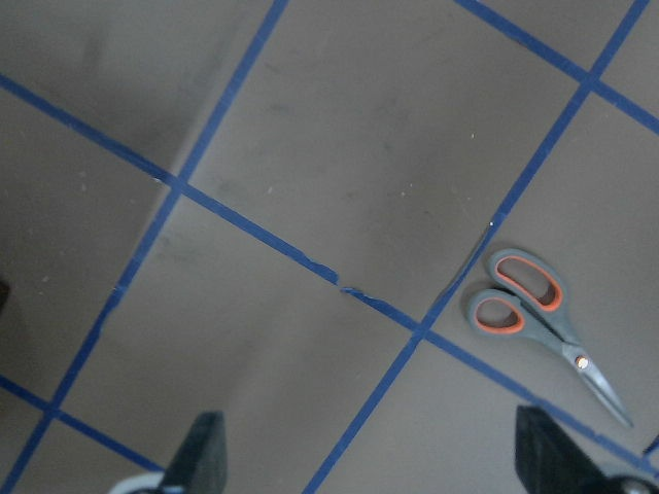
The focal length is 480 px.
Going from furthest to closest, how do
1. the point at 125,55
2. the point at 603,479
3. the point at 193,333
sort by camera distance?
the point at 193,333, the point at 125,55, the point at 603,479

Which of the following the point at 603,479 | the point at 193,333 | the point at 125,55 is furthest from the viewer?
the point at 193,333

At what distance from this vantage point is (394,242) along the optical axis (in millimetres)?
397

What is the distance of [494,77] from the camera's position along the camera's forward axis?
37.2 centimetres

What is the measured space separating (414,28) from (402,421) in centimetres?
32.9

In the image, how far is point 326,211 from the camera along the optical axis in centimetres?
39.4

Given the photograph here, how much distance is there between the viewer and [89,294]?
16.19 inches

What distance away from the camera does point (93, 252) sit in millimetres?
405

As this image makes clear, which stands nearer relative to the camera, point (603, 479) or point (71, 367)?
point (603, 479)

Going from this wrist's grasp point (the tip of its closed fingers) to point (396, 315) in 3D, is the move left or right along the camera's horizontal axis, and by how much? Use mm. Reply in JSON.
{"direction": "right", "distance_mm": 44}

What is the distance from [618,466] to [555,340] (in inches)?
5.55

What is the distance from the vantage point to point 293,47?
372mm

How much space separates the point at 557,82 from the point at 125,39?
0.34 meters

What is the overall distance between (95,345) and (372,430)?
0.840 ft

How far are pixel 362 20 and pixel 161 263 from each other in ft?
0.84

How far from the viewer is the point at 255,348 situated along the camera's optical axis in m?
0.42

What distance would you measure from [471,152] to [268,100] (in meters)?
0.17

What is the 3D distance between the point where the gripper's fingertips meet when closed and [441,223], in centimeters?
25.8

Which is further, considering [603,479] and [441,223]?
[441,223]

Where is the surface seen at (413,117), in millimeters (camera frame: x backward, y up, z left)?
(-379, 104, -65)

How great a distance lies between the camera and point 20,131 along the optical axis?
0.39 m

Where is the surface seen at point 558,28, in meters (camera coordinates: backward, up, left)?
(-0.365, 0.169, -0.174)

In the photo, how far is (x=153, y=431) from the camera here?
43.3cm

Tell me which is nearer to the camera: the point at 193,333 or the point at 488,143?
the point at 488,143

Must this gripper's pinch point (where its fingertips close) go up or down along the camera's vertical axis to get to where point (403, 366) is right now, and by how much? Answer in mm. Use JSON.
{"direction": "down", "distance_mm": 45}

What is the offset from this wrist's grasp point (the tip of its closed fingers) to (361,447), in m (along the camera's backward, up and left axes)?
(-0.270, -0.121, -0.016)

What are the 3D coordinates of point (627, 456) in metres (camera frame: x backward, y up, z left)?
(-0.426, -0.186, -0.266)
